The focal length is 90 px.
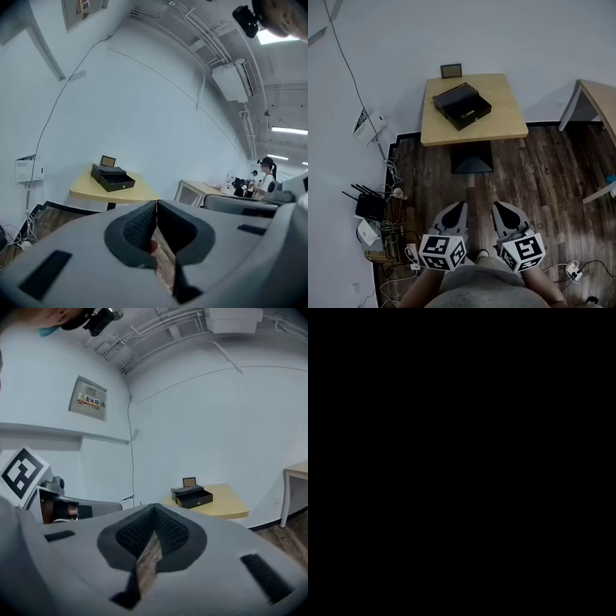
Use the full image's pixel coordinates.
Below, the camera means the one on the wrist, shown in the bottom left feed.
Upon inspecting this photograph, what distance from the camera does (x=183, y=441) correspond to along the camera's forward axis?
1.038 meters

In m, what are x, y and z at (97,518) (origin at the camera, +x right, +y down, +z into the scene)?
(-0.051, 0.051, 0.066)

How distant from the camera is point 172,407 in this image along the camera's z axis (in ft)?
3.557

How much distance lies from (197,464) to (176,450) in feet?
0.974

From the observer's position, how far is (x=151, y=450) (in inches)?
48.96

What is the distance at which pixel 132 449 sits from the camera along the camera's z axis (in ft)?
4.566

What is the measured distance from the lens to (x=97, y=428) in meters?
0.877

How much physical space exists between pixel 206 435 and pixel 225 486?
0.574 meters

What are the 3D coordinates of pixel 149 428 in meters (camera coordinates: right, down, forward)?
(-0.065, -0.491, 1.257)

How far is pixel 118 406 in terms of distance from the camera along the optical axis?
1164mm

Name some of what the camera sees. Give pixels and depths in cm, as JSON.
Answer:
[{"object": "box", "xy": [191, 497], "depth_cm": 65.1}]

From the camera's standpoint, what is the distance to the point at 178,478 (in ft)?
3.513

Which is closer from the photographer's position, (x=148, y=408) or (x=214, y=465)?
(x=214, y=465)

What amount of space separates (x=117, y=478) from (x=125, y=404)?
1.171m

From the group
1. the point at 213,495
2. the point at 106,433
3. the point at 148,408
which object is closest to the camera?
the point at 213,495

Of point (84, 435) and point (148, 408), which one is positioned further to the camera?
point (148, 408)

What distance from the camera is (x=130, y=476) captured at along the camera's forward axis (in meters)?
1.266

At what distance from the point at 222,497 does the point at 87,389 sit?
1.774m
